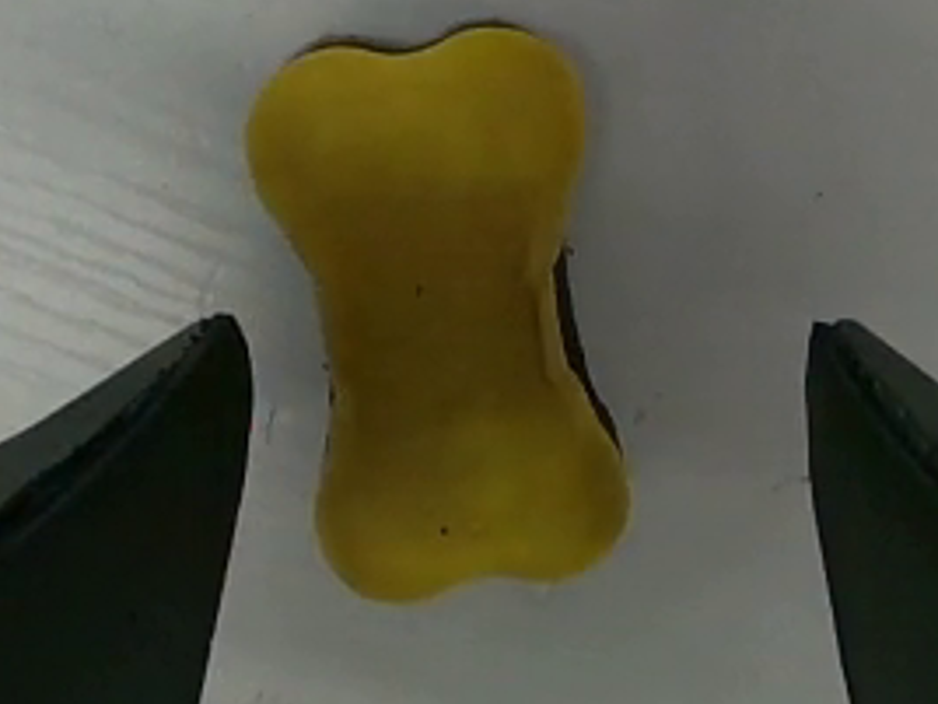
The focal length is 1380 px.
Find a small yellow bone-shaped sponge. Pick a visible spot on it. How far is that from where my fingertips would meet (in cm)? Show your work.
Where the fingertips would meet: at (531, 353), depth ≈ 14.9 cm
Small yellow bone-shaped sponge: at (439, 309), depth ≈ 16.6 cm
Forward = object depth - fingertip depth = 16.6 - 14.9 = 1.7 cm
Right of the fingertips ≈ -1.2 cm
Down from the fingertips ≈ -0.3 cm
Straight-line distance = √(forward² + right² + down²) = √(1.7² + (-1.2)² + (-0.3)²) = 2.1 cm
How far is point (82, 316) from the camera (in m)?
0.188
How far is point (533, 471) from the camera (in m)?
0.171
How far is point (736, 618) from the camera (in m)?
0.205
